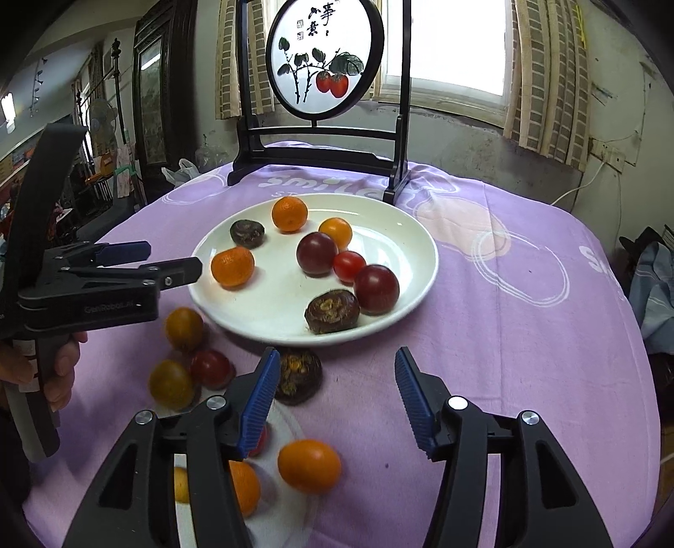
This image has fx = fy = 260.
closer one (the orange fruit near (289, 212), the red tomato near (347, 263)): red tomato
grip width for the orange fruit near (289, 212) (inches): 1.7
the white plate near (265, 311) depth from viewpoint (inches): 8.8
